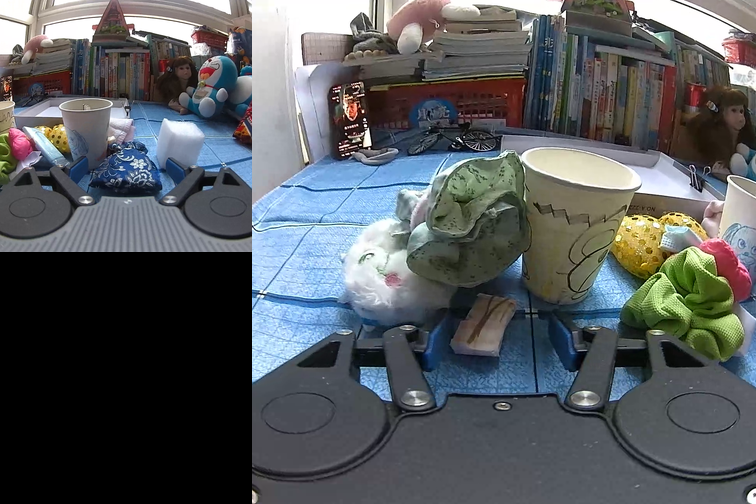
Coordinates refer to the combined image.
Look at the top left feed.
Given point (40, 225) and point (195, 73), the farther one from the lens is point (195, 73).
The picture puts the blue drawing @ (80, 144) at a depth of 18.1 centimeters.
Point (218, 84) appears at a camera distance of 37.2 centimeters.
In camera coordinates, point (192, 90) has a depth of 50.7 centimeters.
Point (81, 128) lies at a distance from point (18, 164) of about 9.6 centimeters.
